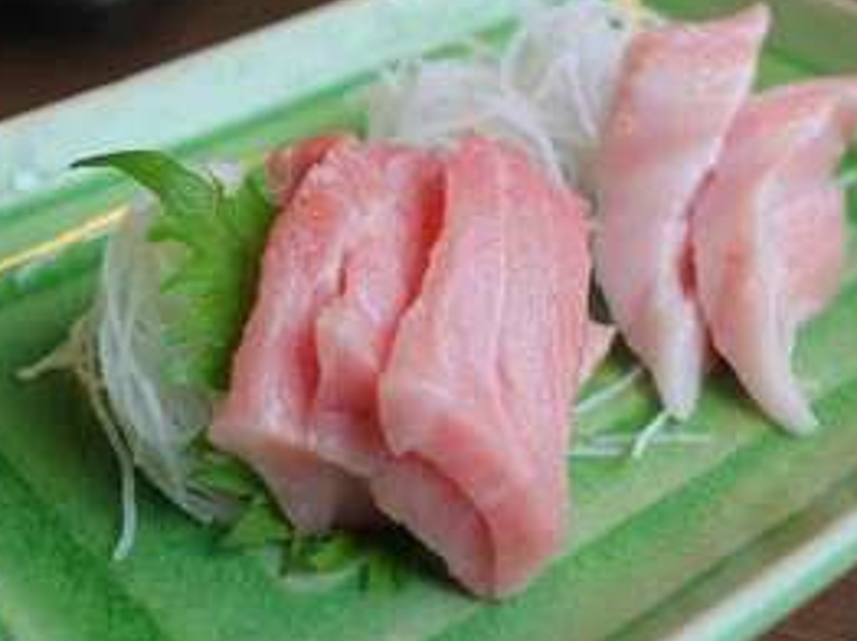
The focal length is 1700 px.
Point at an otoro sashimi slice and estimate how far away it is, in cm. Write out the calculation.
Position in the image: (489, 371)
Opposite edges: (469, 587), (508, 145)
Apparent size = sqrt((508 - 469)^2 + (587 - 145)^2) = 444 px
Actual size ≈ 5.8 cm
Distance from the camera = focal length * actual size / apparent size = 1700 * 5.8 / 444 = 22.2 cm
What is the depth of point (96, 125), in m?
0.284
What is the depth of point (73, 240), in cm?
27.5
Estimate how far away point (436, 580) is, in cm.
22.0
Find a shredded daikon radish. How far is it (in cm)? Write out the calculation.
Position in the image: (139, 377)
Opposite edges: (129, 551), (132, 204)
Apparent size = sqrt((132 - 129)^2 + (551 - 204)^2) = 347 px
Actual size ≈ 4.8 cm
Distance from the camera = focal length * actual size / apparent size = 1700 * 4.8 / 347 = 23.5 cm
